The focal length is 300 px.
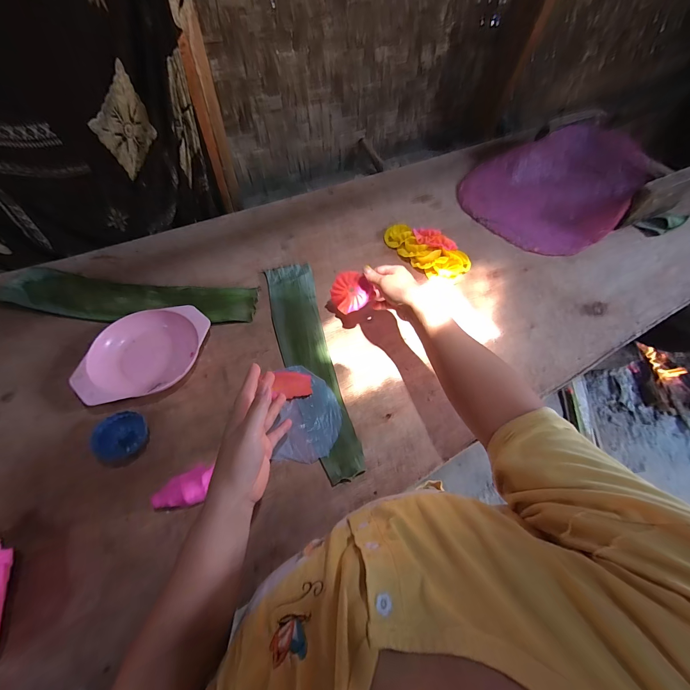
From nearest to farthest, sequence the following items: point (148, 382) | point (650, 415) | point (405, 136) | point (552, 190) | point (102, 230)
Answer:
point (148, 382)
point (102, 230)
point (552, 190)
point (405, 136)
point (650, 415)

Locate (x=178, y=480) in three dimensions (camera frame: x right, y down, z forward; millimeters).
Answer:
(-198, 161, 359)

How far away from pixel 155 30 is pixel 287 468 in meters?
0.64

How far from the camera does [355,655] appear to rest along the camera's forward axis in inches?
7.37

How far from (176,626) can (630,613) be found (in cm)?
30.3

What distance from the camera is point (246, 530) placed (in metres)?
0.28

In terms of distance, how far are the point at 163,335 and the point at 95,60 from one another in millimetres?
393

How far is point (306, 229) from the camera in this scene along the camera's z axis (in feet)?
2.13

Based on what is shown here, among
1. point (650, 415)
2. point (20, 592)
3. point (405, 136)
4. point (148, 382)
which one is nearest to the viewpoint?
point (20, 592)

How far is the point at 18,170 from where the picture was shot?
46.6cm

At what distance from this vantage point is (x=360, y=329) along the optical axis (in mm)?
533

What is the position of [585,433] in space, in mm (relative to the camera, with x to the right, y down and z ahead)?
(1129, 415, 1423)

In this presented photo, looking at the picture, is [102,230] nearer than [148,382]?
No

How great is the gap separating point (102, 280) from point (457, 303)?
0.65 metres

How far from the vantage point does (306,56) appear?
0.67m

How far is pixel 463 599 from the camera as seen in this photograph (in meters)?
0.20

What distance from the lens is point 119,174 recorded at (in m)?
0.54

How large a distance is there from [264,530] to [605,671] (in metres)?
0.32

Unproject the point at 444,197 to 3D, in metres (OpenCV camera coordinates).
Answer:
(0.243, -0.360, 0.741)

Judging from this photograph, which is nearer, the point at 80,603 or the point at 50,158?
the point at 80,603

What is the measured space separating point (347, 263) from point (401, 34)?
0.58 metres

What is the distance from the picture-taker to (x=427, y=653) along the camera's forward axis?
184mm
